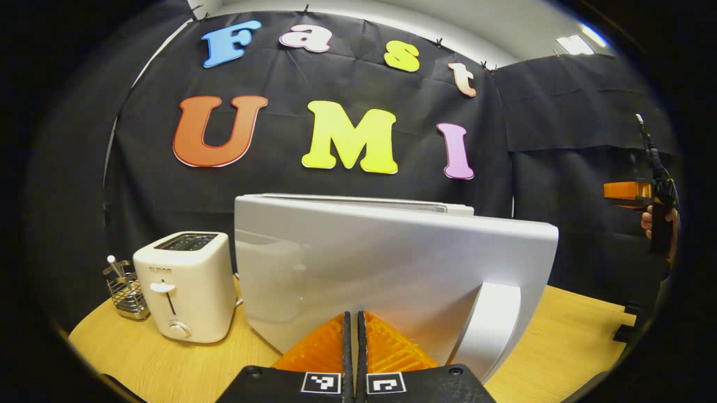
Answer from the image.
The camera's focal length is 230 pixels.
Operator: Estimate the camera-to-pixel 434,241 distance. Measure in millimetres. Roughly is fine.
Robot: I'd say 120 millimeters.
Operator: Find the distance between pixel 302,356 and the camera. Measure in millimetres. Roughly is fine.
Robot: Pixel 302,356 sits about 80 millimeters away.
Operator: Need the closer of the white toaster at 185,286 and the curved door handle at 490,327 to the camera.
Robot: The curved door handle is the nearer one.
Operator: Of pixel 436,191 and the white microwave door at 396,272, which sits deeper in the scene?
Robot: I think pixel 436,191.
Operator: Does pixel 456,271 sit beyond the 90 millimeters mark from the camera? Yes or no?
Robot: Yes.
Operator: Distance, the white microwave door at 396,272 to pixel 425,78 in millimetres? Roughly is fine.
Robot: I get 1088 millimeters.
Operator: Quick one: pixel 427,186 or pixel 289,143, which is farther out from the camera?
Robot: It's pixel 427,186.
